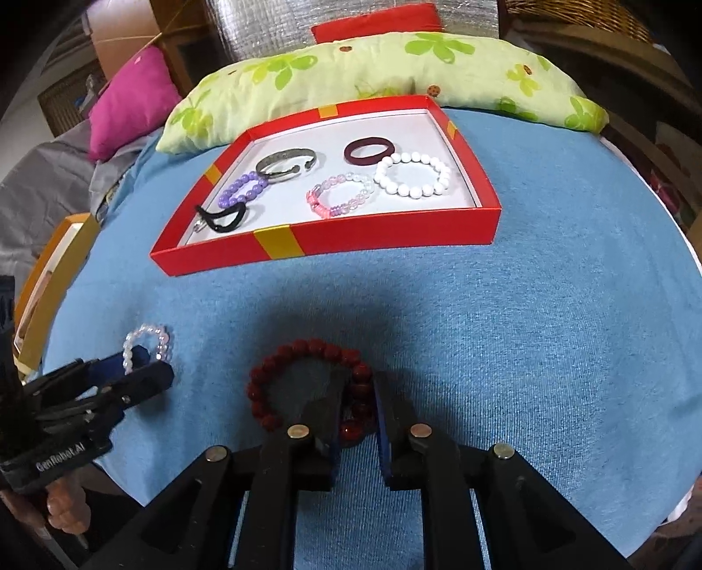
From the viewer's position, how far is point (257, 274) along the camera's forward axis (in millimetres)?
178

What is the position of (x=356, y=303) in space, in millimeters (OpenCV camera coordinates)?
(0, -3, 152)

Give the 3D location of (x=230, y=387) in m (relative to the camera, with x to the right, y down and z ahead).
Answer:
(-0.073, 0.046, 0.140)

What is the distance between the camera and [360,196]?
0.632ft

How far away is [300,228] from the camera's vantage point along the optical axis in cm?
15.3

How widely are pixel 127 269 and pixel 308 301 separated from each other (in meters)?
0.27

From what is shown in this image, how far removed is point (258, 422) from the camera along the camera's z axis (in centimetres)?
12.7

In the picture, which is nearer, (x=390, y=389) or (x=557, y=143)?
(x=390, y=389)

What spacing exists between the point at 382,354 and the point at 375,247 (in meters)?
0.07

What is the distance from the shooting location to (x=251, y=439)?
12.4 centimetres

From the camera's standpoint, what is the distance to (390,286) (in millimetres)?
154

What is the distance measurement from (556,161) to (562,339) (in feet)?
0.78

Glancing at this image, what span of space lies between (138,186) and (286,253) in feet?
1.98

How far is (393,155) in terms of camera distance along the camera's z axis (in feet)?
0.71

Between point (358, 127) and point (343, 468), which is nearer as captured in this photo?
point (343, 468)

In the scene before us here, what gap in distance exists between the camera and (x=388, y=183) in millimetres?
192

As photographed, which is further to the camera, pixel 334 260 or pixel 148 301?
pixel 148 301
